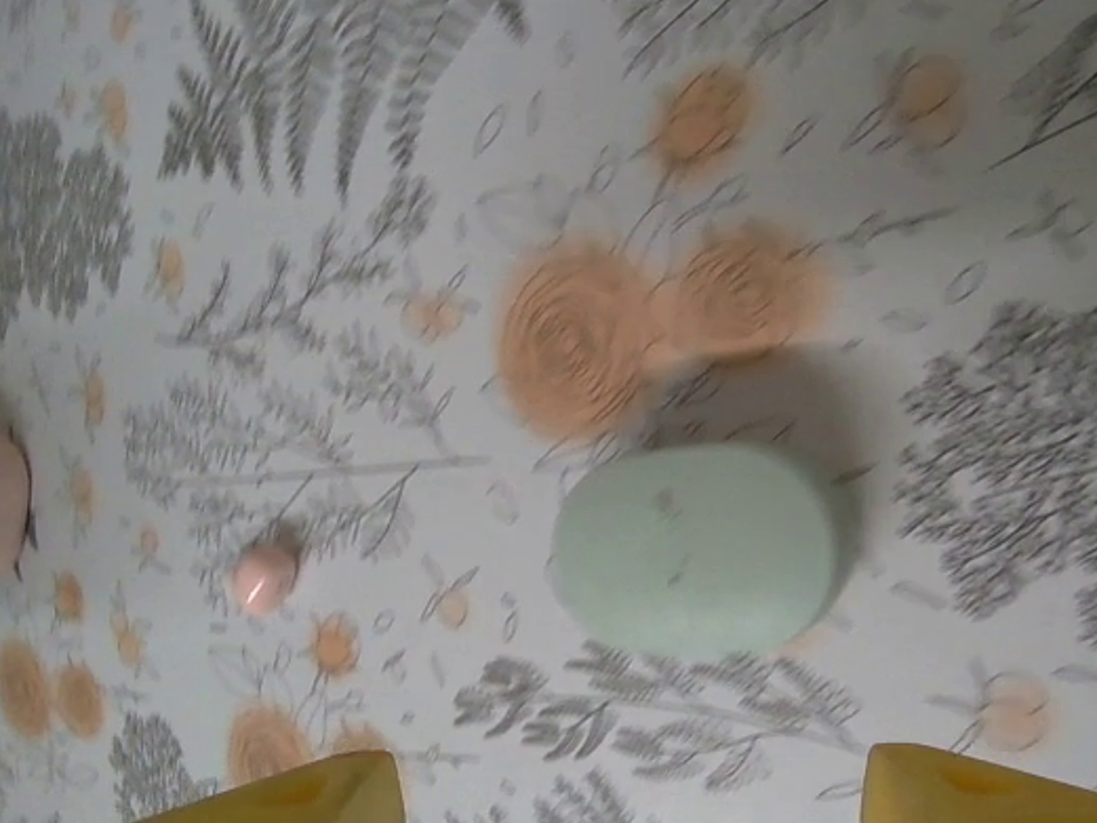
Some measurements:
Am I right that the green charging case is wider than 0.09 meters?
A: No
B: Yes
A: No
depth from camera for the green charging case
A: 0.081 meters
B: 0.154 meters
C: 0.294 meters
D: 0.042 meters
B: 0.154 meters
